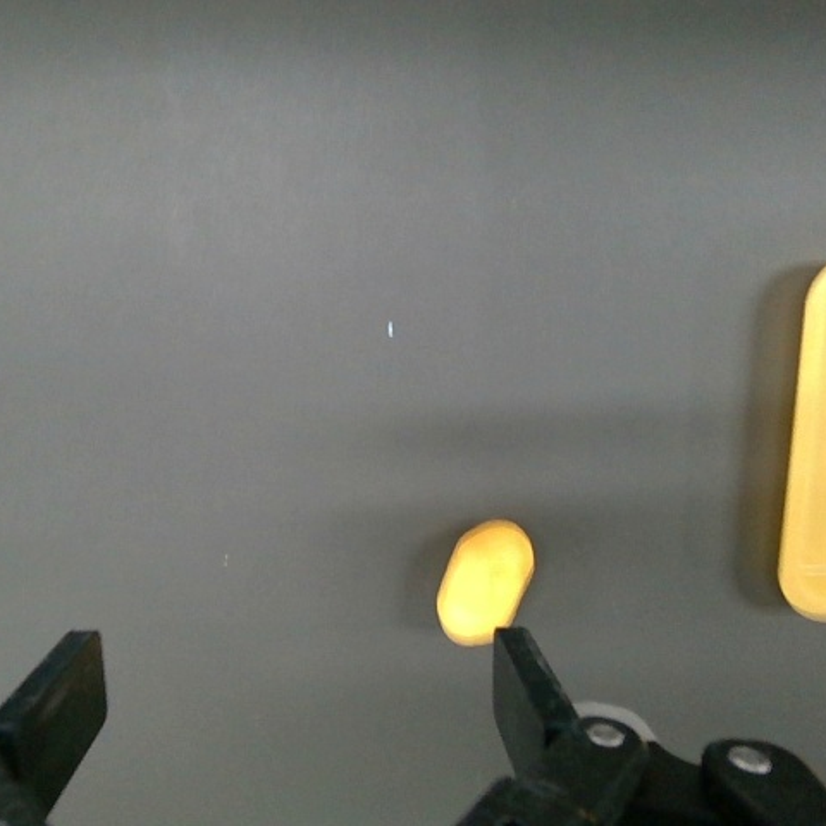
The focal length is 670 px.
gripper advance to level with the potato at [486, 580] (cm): 29.0
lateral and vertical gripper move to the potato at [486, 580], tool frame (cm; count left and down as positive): (-10.9, 7.4)
